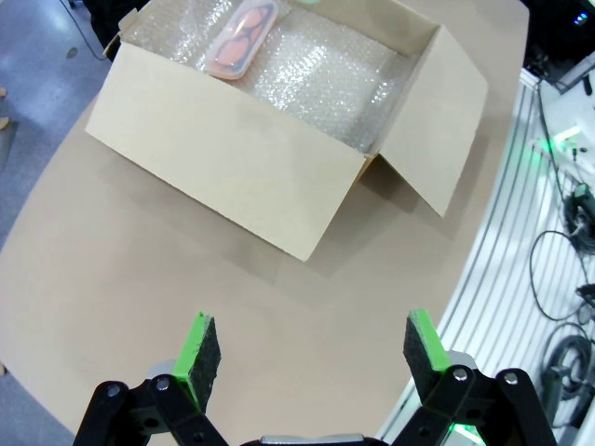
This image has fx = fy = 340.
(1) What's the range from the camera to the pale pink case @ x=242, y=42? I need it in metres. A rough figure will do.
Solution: Roughly 0.43 m from the viewpoint.
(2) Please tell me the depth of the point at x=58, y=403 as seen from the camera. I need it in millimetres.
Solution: About 335 mm.
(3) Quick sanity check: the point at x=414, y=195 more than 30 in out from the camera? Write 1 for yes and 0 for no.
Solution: 0
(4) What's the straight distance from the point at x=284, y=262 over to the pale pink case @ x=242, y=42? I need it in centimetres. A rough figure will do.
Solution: About 31 cm.
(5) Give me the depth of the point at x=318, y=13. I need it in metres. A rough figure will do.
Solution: Close to 0.47 m.
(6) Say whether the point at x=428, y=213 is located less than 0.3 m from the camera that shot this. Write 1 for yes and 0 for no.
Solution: 0
